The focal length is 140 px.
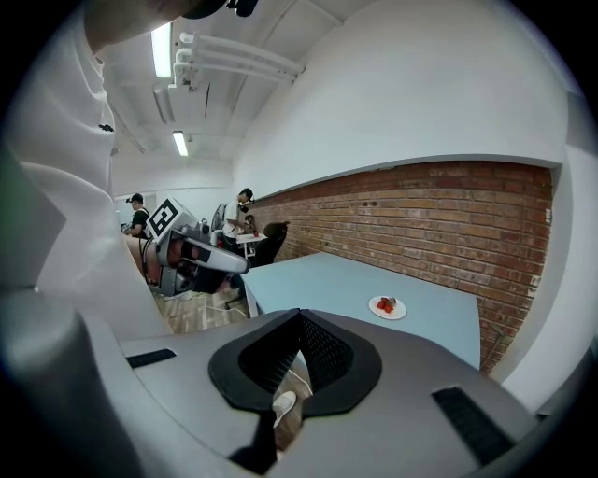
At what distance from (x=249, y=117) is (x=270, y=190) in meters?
1.855

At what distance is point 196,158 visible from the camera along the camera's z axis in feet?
11.352

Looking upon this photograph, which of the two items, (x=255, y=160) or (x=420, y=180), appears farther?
(x=255, y=160)

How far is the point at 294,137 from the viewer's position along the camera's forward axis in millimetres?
1290

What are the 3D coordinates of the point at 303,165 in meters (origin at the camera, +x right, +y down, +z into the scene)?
(0.031, -0.702, 1.248)

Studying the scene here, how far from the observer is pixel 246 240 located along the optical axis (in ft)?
6.812

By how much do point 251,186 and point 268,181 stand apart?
0.831m

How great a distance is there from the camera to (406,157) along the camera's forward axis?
55.6cm

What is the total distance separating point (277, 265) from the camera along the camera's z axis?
3.392ft

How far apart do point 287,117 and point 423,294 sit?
203.5cm

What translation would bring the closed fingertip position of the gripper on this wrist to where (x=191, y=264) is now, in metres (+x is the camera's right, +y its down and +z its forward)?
(-0.171, -0.012, 0.091)

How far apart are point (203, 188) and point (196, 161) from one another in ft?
2.887

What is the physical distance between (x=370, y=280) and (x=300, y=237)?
1026 mm

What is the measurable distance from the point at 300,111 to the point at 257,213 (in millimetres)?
2029

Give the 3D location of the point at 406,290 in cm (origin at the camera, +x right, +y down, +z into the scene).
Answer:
(53.7, 25.7, 59.0)

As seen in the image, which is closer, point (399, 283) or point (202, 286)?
point (202, 286)

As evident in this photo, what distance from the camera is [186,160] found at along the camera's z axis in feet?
10.815

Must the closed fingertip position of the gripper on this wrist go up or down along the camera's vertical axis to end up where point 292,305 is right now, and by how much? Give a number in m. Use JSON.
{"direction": "down", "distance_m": 0.227}

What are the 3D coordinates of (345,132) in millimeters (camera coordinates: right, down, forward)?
(314, -748, 818)

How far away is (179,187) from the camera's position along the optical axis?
3.336 m

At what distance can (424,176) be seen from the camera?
0.593 metres

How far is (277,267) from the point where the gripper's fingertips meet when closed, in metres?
0.918

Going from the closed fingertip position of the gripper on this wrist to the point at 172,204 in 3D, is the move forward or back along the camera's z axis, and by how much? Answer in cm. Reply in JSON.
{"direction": "forward", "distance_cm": 6.9}

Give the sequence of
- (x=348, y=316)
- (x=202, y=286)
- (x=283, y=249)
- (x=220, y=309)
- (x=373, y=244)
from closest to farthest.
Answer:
(x=202, y=286) < (x=348, y=316) < (x=373, y=244) < (x=220, y=309) < (x=283, y=249)

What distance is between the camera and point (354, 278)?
2.549ft

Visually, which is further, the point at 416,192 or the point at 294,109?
the point at 294,109

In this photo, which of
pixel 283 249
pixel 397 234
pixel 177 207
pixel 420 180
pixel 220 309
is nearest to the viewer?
pixel 177 207
